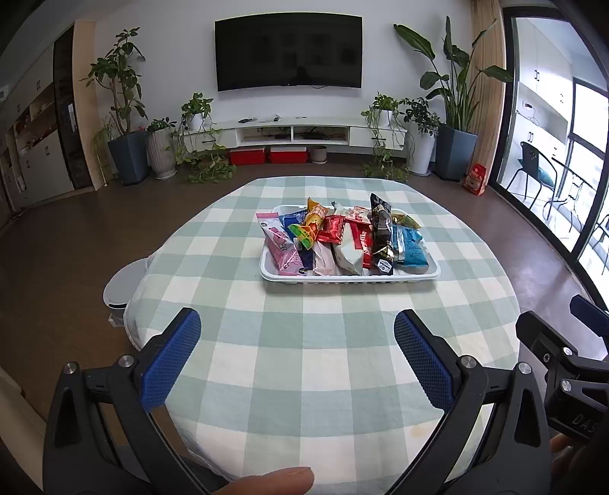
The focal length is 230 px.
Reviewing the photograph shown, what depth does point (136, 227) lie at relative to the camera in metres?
1.375

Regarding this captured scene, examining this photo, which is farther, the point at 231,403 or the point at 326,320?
the point at 326,320

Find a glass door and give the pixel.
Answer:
(551, 152)

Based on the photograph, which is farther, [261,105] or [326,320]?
[261,105]

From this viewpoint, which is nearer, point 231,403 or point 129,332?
point 231,403

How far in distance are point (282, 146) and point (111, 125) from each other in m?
1.934

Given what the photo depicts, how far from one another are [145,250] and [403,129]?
7.350ft

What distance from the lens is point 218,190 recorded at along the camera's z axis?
173.1 cm

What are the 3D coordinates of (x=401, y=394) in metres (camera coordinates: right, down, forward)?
(0.116, 0.168, 0.204)

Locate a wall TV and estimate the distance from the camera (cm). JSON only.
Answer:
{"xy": [288, 53], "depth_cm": 160.8}

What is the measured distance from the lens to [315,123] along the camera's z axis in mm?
1855

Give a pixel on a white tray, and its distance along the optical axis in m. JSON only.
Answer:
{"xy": [349, 276], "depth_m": 0.314}

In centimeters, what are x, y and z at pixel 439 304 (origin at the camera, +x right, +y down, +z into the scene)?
(21.8, 9.2, 30.3)

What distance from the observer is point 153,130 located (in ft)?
5.573

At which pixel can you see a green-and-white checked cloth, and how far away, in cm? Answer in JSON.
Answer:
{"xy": [304, 366], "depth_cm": 24.4}

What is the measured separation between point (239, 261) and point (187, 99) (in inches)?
89.20

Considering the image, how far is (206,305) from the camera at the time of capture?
0.311m

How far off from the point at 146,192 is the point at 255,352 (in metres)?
2.141

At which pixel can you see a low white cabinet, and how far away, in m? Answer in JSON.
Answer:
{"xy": [292, 133], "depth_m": 1.882}

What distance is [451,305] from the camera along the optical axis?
0.978ft

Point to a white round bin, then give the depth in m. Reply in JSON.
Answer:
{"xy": [121, 285], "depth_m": 0.552}

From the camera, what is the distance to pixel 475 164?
1714mm

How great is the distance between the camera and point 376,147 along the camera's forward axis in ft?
6.136
